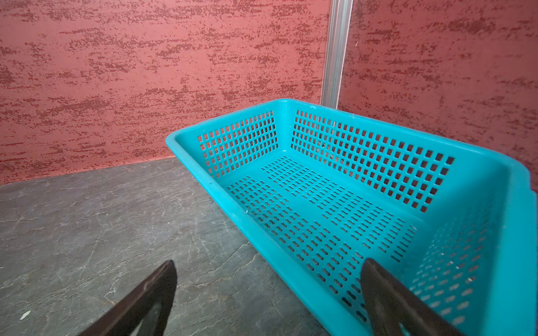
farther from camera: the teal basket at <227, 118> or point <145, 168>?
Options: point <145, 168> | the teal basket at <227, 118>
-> point <145, 168>
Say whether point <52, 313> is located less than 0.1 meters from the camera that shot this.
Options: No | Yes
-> No
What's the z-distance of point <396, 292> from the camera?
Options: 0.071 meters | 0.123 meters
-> 0.071 meters
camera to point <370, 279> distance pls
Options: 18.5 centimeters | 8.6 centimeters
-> 8.6 centimeters
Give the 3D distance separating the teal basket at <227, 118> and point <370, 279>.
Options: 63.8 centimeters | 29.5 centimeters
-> 29.5 centimeters
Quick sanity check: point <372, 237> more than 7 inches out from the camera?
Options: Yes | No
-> Yes
